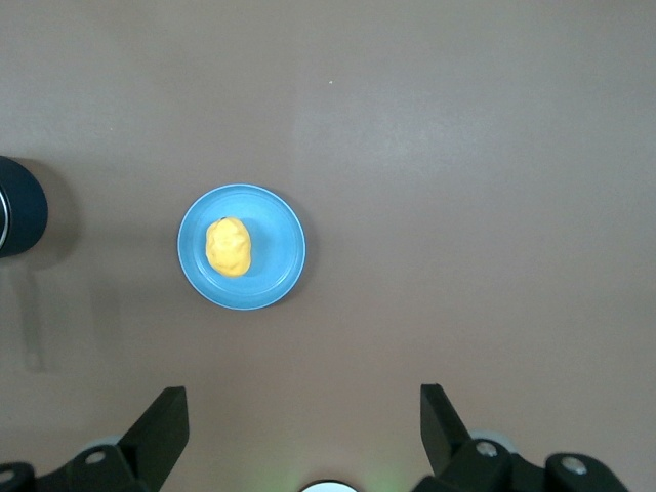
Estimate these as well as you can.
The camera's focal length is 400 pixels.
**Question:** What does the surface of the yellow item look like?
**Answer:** Lumpy and uneven

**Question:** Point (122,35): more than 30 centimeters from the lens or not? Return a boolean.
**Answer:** True

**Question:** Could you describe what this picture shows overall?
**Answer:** A blue plate holding a lumpy yellow item sits on a plain grayish-beige surface. A dark round object is partly visible at the left edge, and two black gripper fingers reach in from the bottom. Part of a white round shape also shows at the bottom edge.

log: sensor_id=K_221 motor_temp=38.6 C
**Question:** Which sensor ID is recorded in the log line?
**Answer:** K_221

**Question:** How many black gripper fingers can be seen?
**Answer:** Two

